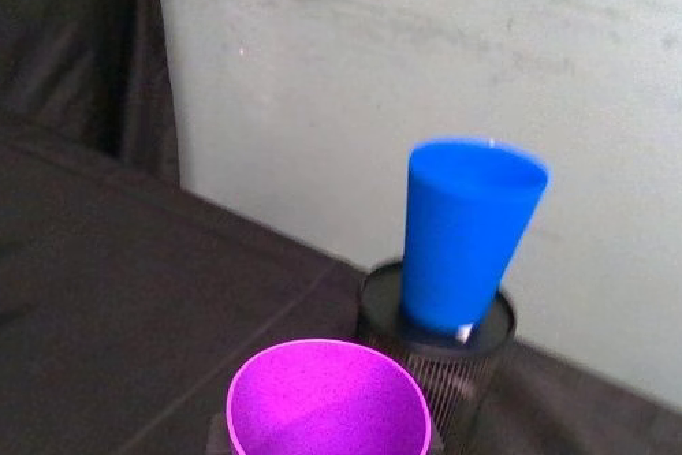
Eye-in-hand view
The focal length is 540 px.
The blue cup at [448, 243] is approximately 2 inches in width.
The actual length of the blue cup at [448, 243] is close to 4 inches.
The range from the camera to the blue cup at [448, 243] is 10 inches.
